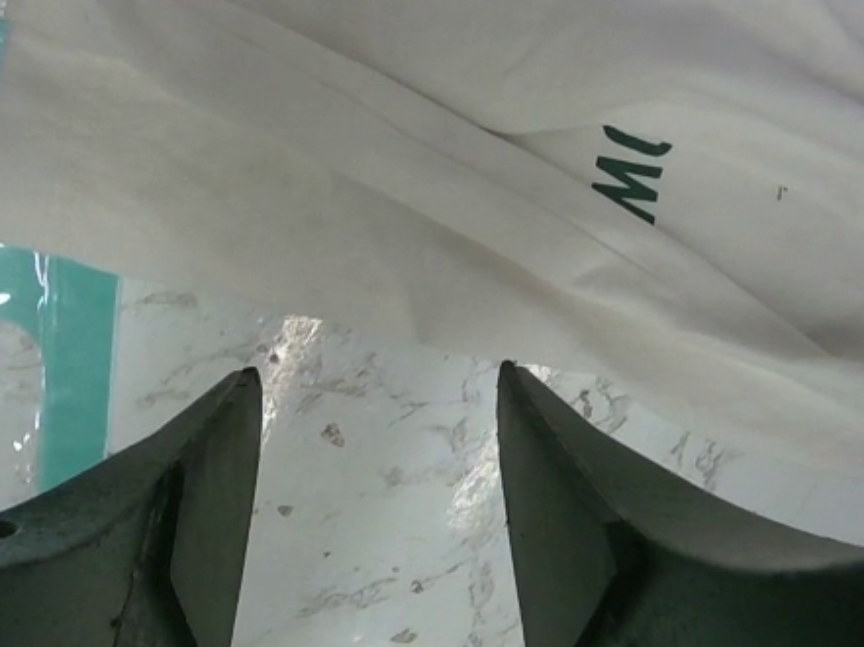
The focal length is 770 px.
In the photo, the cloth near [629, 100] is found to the right of the gripper.
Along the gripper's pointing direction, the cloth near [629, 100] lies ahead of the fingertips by 5 in.
